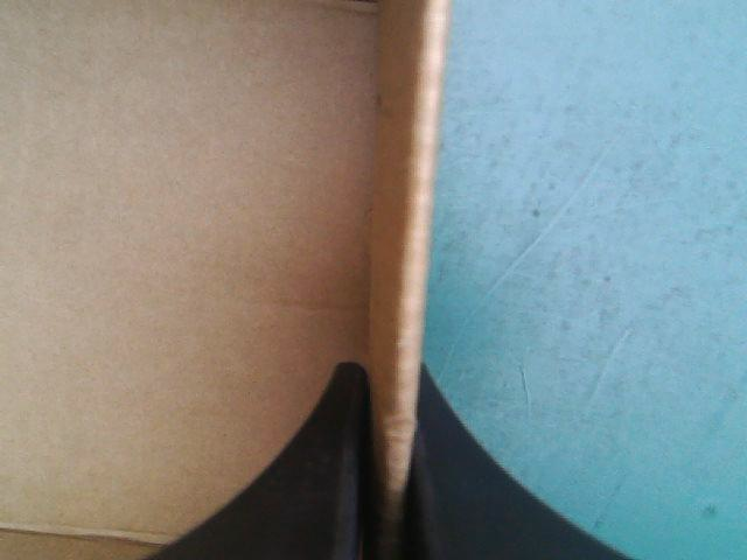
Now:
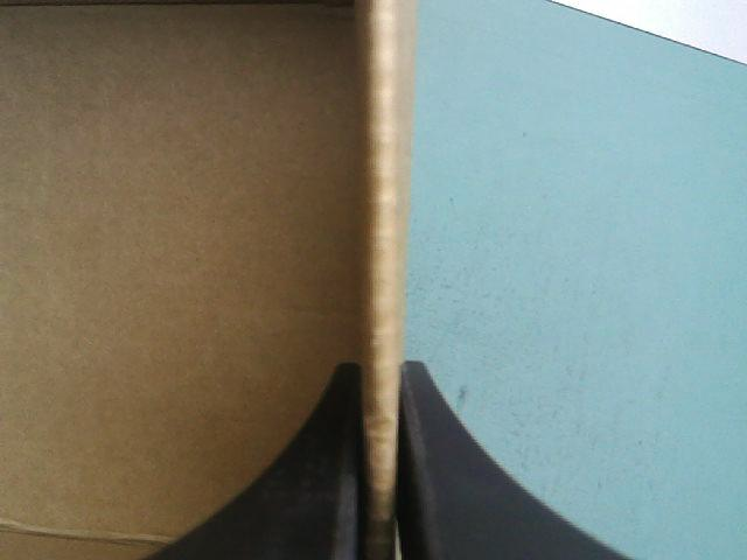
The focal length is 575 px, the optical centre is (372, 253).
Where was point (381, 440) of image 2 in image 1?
moved
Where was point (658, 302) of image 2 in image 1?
out of view
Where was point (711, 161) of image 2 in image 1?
out of view
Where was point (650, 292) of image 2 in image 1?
out of view
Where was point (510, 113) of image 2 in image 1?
out of view
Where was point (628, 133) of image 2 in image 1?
out of view
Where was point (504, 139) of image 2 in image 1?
out of view
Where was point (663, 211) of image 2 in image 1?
out of view
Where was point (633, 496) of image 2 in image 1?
out of view
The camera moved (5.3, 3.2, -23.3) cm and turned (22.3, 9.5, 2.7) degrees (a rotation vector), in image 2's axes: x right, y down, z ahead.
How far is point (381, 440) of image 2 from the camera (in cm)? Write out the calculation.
Match in image 1: it moved, so can't triangulate
Depth ≈ 9.3 cm
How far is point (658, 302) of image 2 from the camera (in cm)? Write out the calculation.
Match in image 1: out of view, so can't triangulate
Depth ≈ 45.2 cm
